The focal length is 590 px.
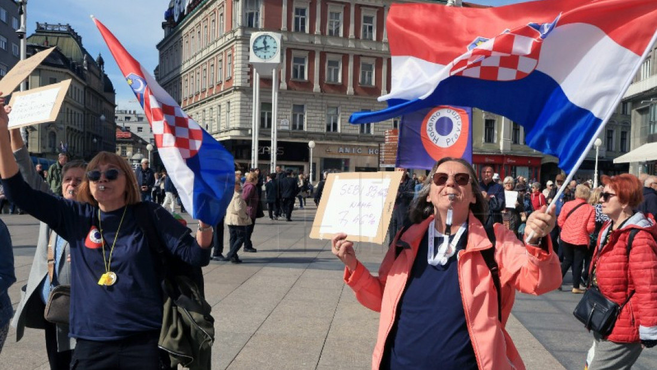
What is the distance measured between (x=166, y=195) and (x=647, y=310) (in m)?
18.6

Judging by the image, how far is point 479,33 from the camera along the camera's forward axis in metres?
4.13

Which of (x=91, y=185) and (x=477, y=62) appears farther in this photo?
(x=477, y=62)

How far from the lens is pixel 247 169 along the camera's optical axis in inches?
1567

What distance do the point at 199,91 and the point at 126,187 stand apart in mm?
48116

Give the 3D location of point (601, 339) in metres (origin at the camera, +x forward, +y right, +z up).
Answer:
(3.84, 1.76, -1.00)

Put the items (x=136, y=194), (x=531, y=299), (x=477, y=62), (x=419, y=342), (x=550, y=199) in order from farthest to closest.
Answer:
(x=550, y=199), (x=531, y=299), (x=477, y=62), (x=136, y=194), (x=419, y=342)

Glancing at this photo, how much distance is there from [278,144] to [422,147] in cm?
3877

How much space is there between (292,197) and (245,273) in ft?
39.5

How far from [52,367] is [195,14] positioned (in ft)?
164

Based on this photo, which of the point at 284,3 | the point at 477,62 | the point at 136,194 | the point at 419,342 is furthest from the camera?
the point at 284,3

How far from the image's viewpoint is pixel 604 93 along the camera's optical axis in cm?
349

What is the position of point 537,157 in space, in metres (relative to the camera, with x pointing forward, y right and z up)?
(47.72, 16.79, 2.23)

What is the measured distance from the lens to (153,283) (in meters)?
2.99

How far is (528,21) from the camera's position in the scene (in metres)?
3.99

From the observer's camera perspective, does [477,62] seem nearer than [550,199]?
Yes

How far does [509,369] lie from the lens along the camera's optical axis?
2.61m

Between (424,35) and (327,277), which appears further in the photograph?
(327,277)

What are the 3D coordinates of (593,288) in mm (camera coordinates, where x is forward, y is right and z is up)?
(4059, 1808, -708)

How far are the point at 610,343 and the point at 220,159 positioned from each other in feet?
8.87

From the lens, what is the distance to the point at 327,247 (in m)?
13.3

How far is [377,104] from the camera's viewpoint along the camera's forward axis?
45125 millimetres

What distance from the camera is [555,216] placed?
2.47 meters
